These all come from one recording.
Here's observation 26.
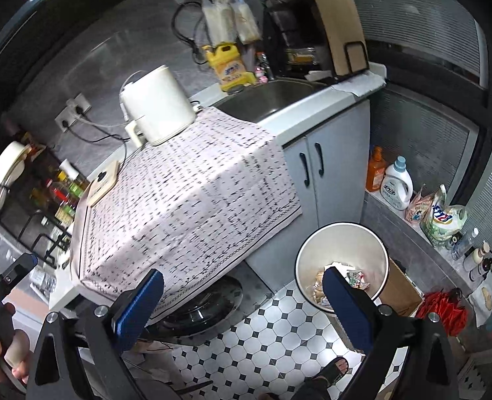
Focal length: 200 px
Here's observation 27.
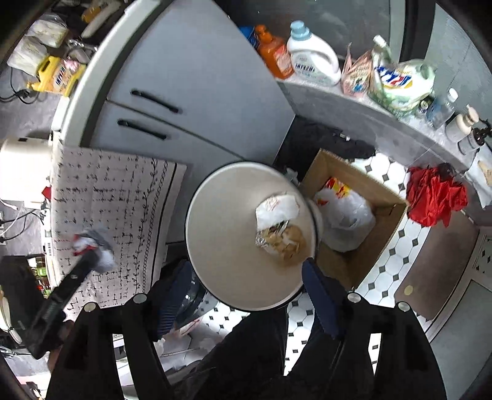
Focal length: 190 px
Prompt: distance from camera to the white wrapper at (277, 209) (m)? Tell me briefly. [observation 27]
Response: The depth is 0.470 m.

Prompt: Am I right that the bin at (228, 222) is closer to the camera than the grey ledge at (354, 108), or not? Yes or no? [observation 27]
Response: Yes

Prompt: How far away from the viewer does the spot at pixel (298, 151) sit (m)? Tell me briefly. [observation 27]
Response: Close to 0.870 m.

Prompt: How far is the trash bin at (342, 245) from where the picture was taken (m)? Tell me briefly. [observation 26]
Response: It's roughly 0.565 m from the lens.

